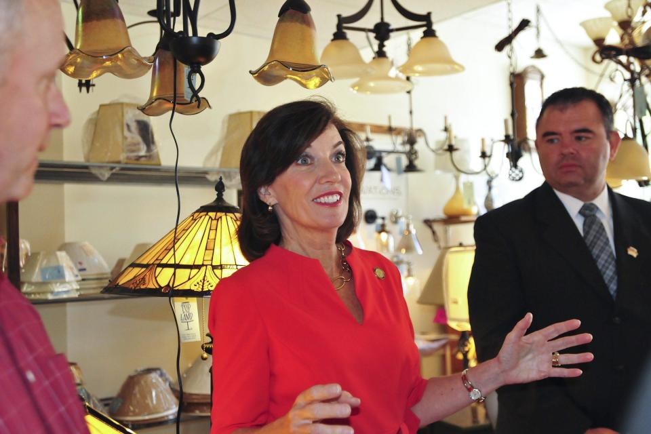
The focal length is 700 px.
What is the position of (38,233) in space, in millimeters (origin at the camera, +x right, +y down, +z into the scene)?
(-1498, 87, 3660)

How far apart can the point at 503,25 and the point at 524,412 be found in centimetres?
487

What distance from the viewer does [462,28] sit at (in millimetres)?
6051

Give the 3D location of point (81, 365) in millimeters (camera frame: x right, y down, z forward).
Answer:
(-1322, 805, 3785)

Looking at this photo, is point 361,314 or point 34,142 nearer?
point 34,142

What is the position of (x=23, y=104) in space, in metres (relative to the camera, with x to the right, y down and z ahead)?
(-0.24, -0.09, 0.56)

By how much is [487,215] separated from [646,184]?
1.55 m

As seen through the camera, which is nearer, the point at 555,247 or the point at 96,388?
the point at 555,247

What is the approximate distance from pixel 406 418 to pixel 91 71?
119 centimetres

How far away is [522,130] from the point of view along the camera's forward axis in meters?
6.68

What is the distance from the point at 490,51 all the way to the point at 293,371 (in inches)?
213

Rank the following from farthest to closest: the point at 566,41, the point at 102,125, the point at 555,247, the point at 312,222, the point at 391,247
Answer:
the point at 566,41, the point at 391,247, the point at 102,125, the point at 555,247, the point at 312,222

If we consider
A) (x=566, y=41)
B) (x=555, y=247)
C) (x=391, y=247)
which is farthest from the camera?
(x=566, y=41)

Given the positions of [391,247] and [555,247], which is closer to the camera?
[555,247]

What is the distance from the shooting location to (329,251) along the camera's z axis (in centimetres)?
172

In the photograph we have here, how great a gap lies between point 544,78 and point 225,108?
3.70 meters

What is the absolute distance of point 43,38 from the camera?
1.90ft

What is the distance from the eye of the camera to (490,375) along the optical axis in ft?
5.34

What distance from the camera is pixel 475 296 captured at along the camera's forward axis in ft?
7.16

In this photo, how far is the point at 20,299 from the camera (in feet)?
2.17

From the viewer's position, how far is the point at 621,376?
2053 millimetres

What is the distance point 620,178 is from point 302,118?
77.6 inches

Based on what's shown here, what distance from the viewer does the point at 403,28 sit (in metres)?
3.31
